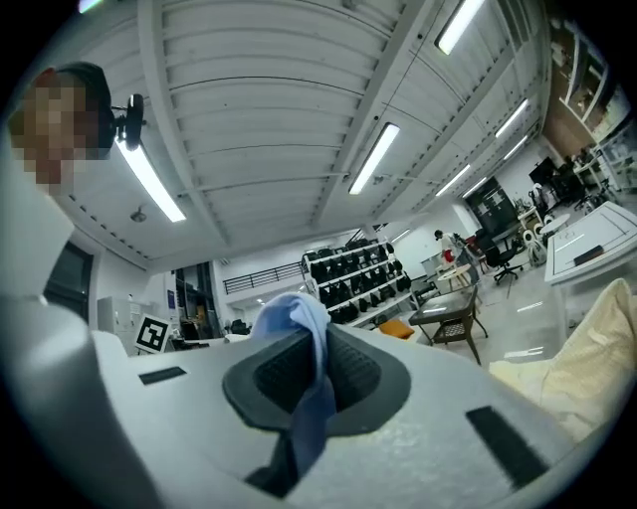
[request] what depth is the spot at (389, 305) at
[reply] 101.8 inches
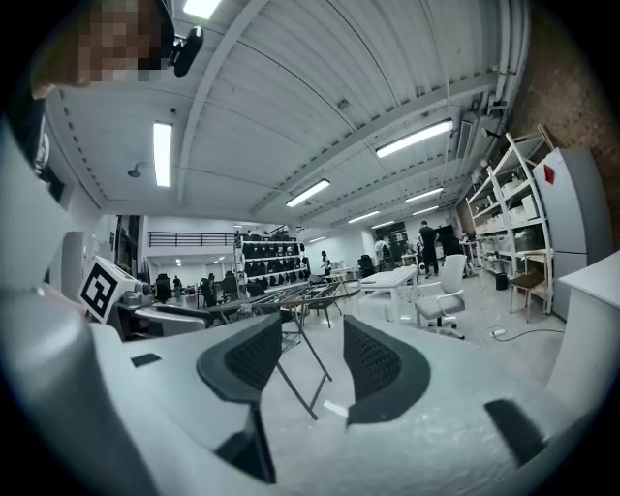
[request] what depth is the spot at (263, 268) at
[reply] 137.6 inches
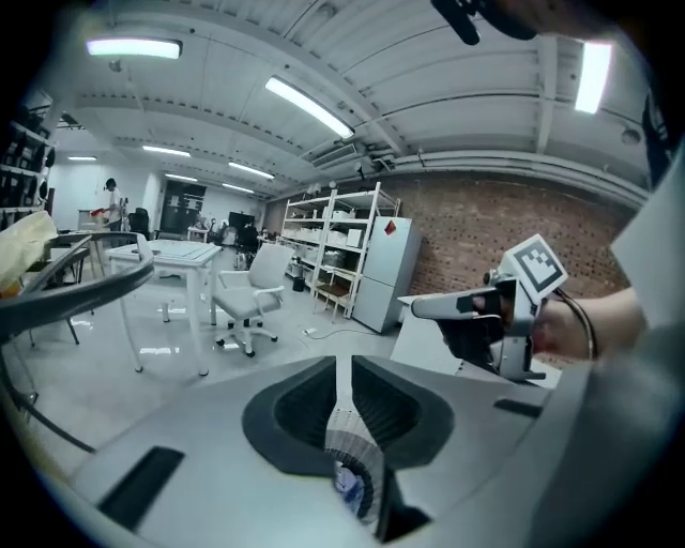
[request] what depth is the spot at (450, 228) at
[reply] 77.8 inches
